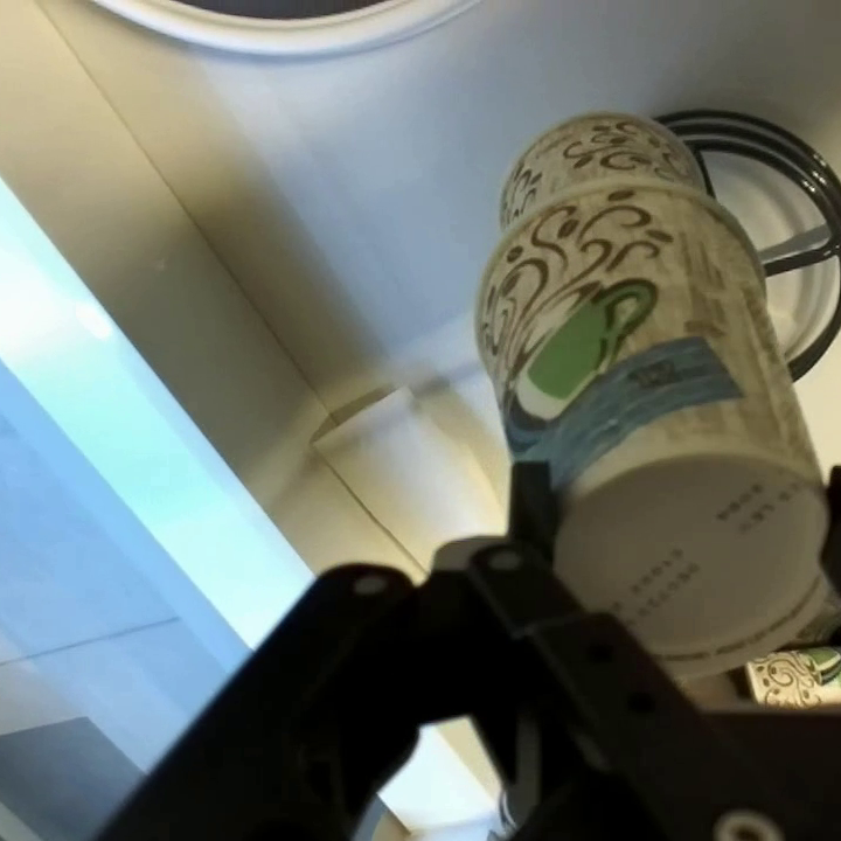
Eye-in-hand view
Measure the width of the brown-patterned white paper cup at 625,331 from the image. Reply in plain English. About 2.0 in across.
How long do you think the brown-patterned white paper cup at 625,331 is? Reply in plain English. I make the brown-patterned white paper cup at 625,331 about 4.5 in.
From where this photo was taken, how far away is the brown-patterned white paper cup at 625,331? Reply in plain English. That's 6.6 in.
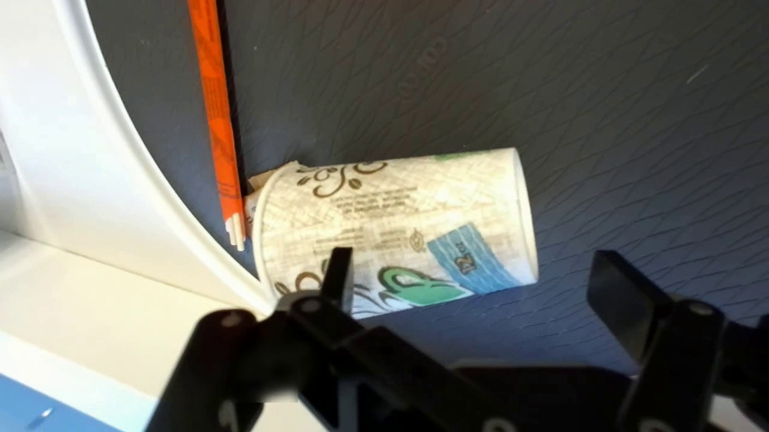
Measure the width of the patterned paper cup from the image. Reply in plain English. About 2.6 in across.
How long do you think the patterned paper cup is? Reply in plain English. I make the patterned paper cup about 4.6 in.
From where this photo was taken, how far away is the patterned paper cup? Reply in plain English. That's 6.9 in.
